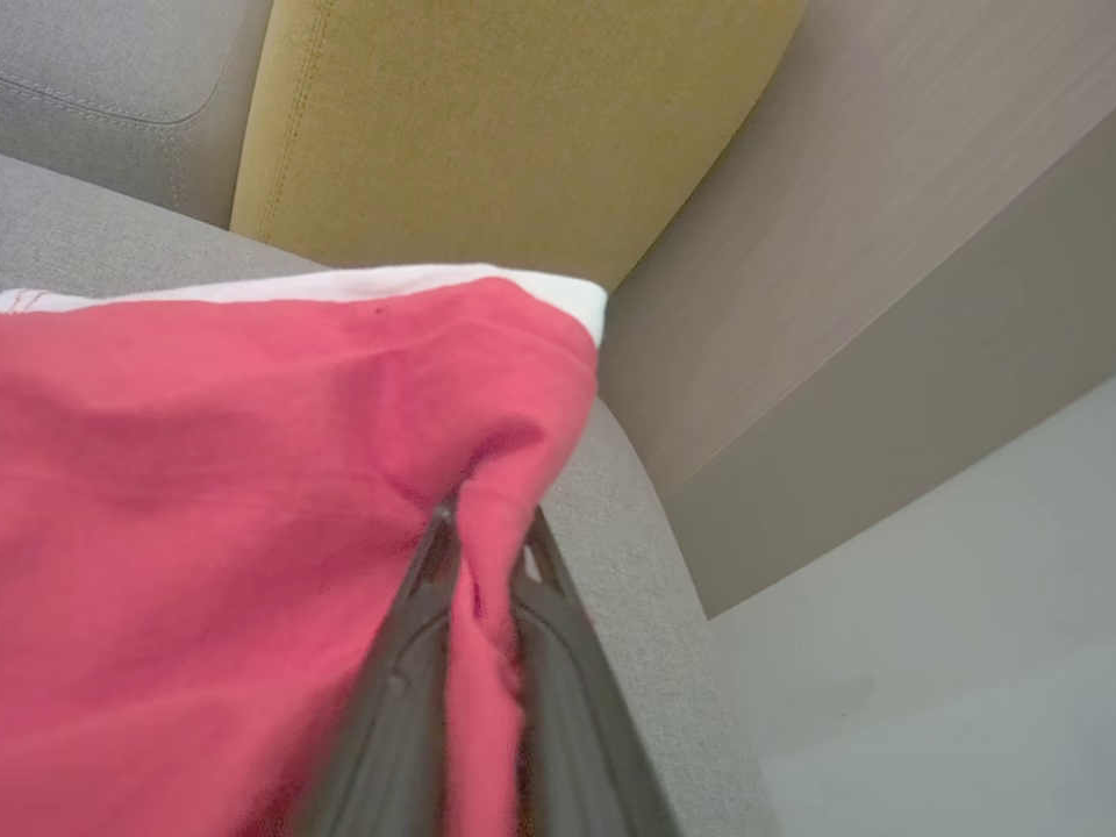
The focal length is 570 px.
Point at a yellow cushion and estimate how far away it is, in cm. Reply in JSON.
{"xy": [496, 131], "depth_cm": 36.7}
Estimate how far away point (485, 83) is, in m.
0.344
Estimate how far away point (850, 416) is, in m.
0.383
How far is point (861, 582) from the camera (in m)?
0.534
